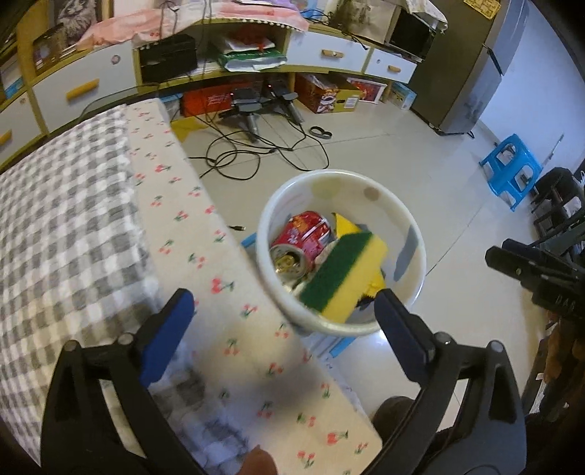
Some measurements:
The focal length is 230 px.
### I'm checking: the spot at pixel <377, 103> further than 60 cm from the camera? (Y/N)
Y.

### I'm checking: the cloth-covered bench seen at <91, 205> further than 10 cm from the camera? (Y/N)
Y.

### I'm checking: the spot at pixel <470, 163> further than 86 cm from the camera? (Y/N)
Y.

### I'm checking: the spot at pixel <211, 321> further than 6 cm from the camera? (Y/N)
Y.

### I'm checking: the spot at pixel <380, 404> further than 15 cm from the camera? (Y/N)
Y.

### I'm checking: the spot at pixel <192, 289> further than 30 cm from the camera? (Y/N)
N.

